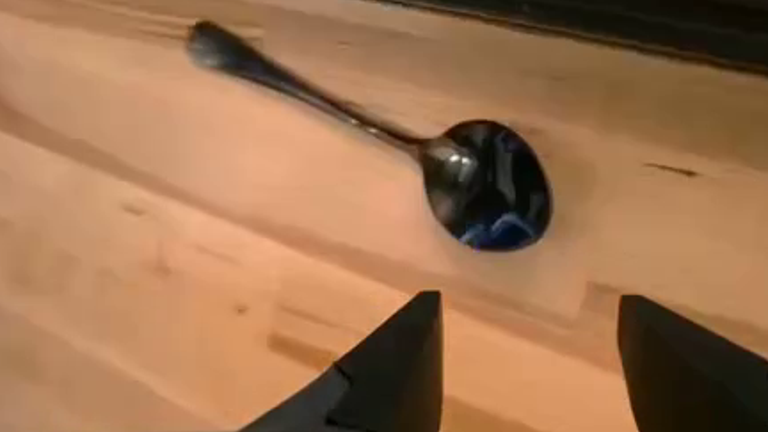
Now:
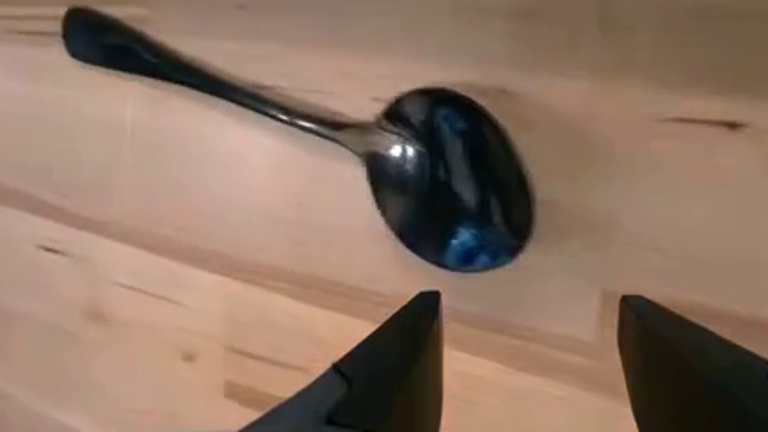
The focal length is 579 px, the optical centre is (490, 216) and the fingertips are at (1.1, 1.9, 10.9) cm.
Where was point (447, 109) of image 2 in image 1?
[503, 134]
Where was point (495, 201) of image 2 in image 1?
[534, 201]
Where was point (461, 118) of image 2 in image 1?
[514, 142]
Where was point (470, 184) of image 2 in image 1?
[512, 189]
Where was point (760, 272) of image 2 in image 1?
[700, 277]
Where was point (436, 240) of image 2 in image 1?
[473, 230]
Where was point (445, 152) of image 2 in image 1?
[496, 165]
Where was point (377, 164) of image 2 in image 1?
[434, 170]
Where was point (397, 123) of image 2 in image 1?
[458, 141]
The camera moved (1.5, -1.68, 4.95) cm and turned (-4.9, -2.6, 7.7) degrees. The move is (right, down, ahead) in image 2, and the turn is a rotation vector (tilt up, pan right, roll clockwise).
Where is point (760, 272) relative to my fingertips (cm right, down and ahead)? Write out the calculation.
In image 1: (700, 277)
Lens distortion: small
With the camera's turn undone = (700, 277) rotated by (4.9, 2.6, -7.7) degrees = (733, 197)
Shift in y = 197 − 272 = -75 px
Pixels from centre = 197 − 216 = -19 px
Depth = (focal length × move down − pixels from centre × move ahead) / shift = (579 × (-1.68) − (-19) × 4.95) / (-75) = (-972.72 − (-94.05)) / (-75) = -878.67 / (-75) = 11.7 cm
Right of the camera = (x − centre x) × depth / focal length = (760 − 490) × 11.7 / 579 = 5.5 cm
Down from the camera = (y − centre y) × depth / focal length = (272 − 216) × 11.7 / 579 = 1.1 cm
Offset = (right, down, depth) − fingertips = (5.5, 1.1, 11.7) − (1.1, 1.9, 10.9) = (4.4, -0.8, 0.8) cm
Between the fingers? maybe
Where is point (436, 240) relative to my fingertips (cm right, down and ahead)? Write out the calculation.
In image 1: (473, 230)
Lens distortion: small
With the camera's turn undone = (473, 230) rotated by (4.9, 2.6, -7.7) degrees = (498, 181)
Shift in x = 498 − 436 = 62 px
Pixels from centre = 498 − 490 = 8 px
Depth = (focal length × move right − pixels from centre × move ahead) / shift = (579 × 1.5 − 8 × 4.95) / 62 = (868.5 − 39.6) / 62 = 828.9 / 62 = 13.4 cm
Right of the camera = (x − centre x) × depth / focal length = (436 − 490) × 13.4 / 579 = -1.2 cm
Down from the camera = (y − centre y) × depth / focal length = (240 − 216) × 13.4 / 579 = 0.6 cm
Offset = (right, down, depth) − fingertips = (-1.2, 0.6, 13.4) − (1.1, 1.9, 10.9) = (-2.3, -1.3, 2.5) cm
Between the fingers? no
